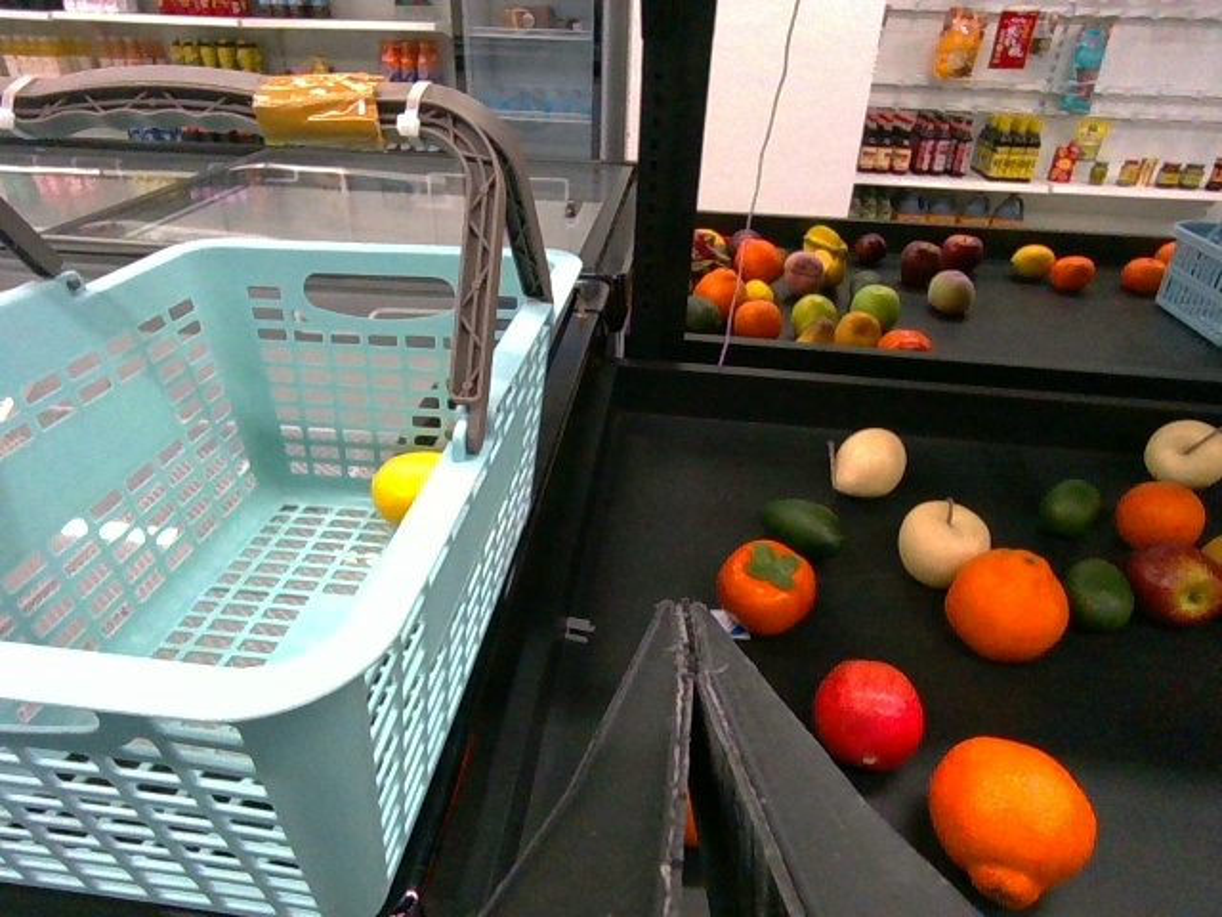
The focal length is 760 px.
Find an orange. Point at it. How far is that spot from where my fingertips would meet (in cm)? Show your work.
Where the fingertips would meet: at (676, 626), depth: about 10.2 cm
Orange: at (1016, 822), depth: about 46.5 cm
Ahead = object depth - fingertip depth = 46.5 - 10.2 = 36.3 cm
Right of the fingertips: about 24.2 cm
Down from the fingertips: about 19.8 cm
Distance = sqrt(ahead^2 + right^2 + down^2) = sqrt(36.3^2 + 24.2^2 + 19.8^2) = 47.9 cm
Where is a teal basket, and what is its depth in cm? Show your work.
Position in the image: (1190, 295)
Opposite edges: (1189, 222), (1189, 325)
Size in pixels = 325 - 222 = 103 px
Physical size: about 19.4 cm
Distance = focal length * physical size / size in pixels = 760 * 19.4 / 103 = 143.1 cm
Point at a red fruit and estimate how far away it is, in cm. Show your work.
Position in the image: (867, 705)
Opposite edges: (814, 715), (923, 715)
Size in pixels = 923 - 814 = 109 px
Physical size: about 7.6 cm
Distance = focal length * physical size / size in pixels = 760 * 7.6 / 109 = 53.0 cm
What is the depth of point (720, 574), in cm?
68.7
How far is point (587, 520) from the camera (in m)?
0.76
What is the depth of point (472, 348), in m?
0.27
